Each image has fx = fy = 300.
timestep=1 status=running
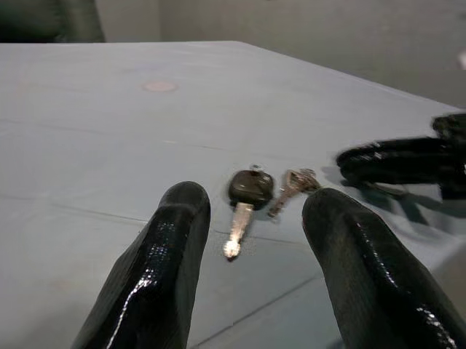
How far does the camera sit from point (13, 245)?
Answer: 17.8 centimeters
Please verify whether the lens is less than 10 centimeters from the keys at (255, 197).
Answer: no
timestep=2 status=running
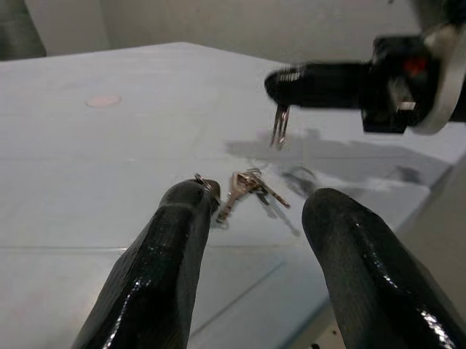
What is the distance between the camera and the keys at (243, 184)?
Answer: 24.7 centimeters
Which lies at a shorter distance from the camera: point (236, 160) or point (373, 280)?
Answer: point (373, 280)
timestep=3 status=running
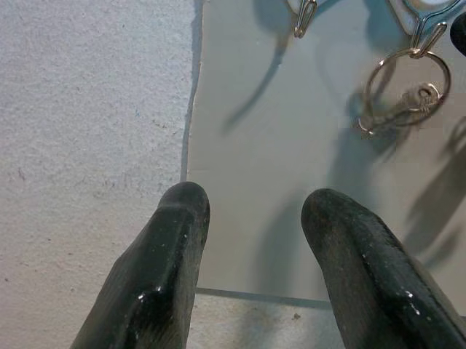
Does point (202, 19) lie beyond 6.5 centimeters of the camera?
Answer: yes
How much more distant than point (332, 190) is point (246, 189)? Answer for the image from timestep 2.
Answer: 14.4 centimeters
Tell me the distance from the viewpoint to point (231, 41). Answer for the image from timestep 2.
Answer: 92.9 centimeters
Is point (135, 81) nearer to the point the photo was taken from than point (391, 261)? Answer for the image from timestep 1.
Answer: no
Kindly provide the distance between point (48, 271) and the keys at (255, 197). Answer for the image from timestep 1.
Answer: 13.7 centimeters
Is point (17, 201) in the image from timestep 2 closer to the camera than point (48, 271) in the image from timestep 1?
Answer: no
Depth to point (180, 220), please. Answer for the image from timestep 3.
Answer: 7.4 centimeters
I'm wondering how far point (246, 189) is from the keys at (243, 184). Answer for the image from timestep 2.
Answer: 0.6 centimeters
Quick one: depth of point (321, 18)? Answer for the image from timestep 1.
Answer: 85.7 centimeters
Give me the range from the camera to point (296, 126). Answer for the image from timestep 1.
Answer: 36.1 centimeters
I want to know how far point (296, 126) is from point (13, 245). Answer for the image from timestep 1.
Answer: 29.4 centimeters
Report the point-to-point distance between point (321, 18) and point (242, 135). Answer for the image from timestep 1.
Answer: 71.1 centimeters
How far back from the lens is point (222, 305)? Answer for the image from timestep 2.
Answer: 16.0 centimeters
